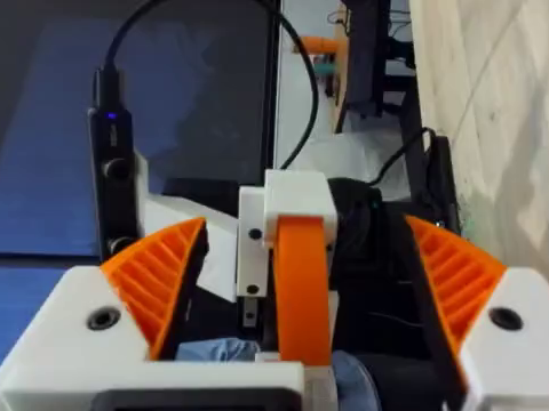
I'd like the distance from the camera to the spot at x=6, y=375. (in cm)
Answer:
Its depth is about 10.5 centimeters.
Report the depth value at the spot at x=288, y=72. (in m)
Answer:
1.833 meters.
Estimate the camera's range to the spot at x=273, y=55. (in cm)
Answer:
184.4 centimeters, roughly.
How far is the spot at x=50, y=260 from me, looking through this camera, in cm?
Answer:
190.3 centimeters.
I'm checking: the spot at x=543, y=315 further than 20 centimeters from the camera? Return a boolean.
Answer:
false
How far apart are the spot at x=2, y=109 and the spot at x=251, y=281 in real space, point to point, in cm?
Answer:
Looks like 212.6 centimeters.
